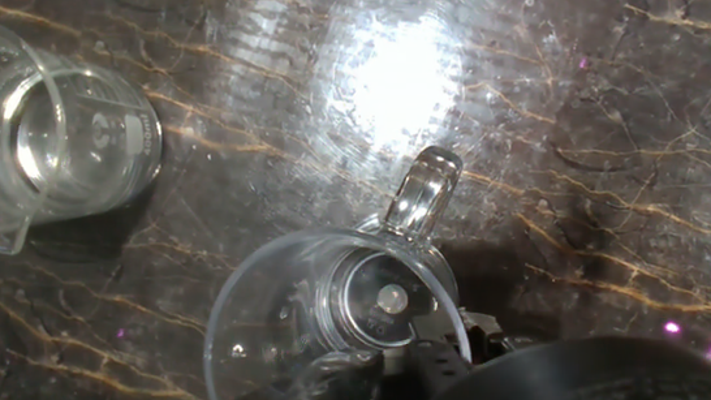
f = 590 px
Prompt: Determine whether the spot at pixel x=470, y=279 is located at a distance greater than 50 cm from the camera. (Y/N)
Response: N

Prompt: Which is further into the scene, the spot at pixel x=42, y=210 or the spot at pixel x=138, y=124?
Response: the spot at pixel x=138, y=124

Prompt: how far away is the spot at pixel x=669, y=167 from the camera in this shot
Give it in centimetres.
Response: 31.8 cm

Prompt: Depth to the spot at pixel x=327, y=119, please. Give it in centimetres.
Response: 32.4 cm

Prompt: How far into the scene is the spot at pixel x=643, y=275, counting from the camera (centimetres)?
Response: 32.2 cm

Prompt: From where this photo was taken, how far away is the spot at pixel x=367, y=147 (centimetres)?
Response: 32.4 cm

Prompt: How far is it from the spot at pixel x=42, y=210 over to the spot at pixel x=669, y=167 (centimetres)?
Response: 30.4 cm

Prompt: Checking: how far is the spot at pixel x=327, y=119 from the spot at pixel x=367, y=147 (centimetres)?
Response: 2.7 cm

